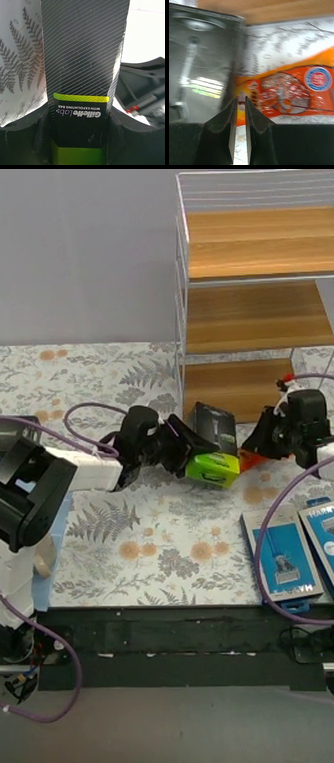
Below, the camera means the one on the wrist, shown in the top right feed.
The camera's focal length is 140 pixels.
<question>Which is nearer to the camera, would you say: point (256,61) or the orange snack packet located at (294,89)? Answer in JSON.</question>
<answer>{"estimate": "orange snack packet located at (294,89)"}</answer>
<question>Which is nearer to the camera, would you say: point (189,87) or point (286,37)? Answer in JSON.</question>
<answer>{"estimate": "point (189,87)"}</answer>
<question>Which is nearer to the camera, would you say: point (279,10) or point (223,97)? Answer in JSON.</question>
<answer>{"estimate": "point (223,97)"}</answer>
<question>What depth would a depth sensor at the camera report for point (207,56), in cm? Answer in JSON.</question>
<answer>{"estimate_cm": 14.6}</answer>
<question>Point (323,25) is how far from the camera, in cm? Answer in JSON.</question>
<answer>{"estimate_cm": 16.1}</answer>
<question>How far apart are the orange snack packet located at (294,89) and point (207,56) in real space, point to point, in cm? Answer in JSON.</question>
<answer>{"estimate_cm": 10.3}</answer>
